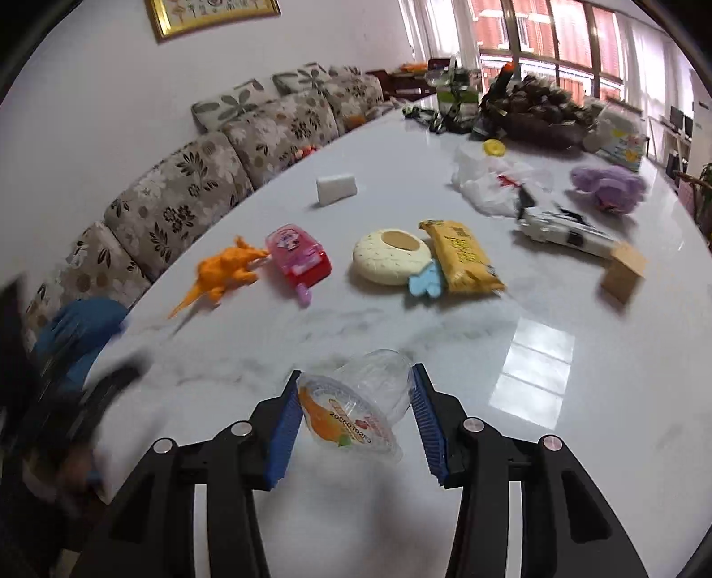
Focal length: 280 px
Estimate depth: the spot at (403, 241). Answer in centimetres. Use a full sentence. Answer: The distance between the lens and the spot at (403, 241) is 22.4cm.
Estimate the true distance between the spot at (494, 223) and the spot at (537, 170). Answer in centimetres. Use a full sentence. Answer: Taking depth into account, the spot at (494, 223) and the spot at (537, 170) are 14.2cm apart.
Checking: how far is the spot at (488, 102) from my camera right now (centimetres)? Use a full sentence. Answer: The spot at (488, 102) is at a depth of 42.3cm.
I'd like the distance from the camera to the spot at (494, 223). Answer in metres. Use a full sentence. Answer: In camera coordinates, the spot at (494, 223) has a depth of 0.245m.
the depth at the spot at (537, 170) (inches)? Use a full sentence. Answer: The camera is separated from the spot at (537, 170) by 11.1in.
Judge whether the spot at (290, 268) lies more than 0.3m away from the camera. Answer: Nope
